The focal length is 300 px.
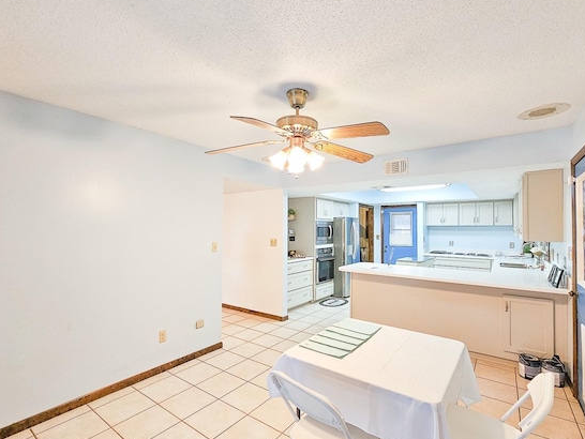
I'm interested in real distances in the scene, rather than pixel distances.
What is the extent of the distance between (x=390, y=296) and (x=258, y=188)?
247 centimetres

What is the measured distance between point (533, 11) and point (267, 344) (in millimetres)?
3733

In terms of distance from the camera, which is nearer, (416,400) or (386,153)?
(416,400)

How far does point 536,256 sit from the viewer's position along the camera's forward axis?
4.72 meters

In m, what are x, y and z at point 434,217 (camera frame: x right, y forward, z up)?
(3.22, 6.75, 0.03)

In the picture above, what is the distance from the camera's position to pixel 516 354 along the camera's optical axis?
3020 millimetres

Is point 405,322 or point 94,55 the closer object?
point 94,55

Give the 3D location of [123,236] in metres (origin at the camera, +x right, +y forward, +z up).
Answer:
(-1.53, 2.77, -0.15)

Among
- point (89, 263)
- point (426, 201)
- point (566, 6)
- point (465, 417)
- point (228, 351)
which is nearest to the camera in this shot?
point (566, 6)

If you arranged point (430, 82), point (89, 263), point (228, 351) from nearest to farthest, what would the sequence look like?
point (430, 82) < point (89, 263) < point (228, 351)

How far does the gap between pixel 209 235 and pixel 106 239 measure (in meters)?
1.08

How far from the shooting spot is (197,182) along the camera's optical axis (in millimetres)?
3416

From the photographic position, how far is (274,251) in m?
4.72

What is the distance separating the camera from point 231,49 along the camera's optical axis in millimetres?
1591

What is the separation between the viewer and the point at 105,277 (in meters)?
2.65

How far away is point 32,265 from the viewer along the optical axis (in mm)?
2256

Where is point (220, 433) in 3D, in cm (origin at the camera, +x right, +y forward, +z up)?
(-51, 212, -151)

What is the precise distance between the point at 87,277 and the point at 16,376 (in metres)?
0.77

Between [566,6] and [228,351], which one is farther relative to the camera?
[228,351]

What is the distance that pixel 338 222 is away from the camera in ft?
20.1

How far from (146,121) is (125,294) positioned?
1.58m

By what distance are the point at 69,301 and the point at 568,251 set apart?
14.4 feet

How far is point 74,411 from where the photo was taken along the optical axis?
2.39m
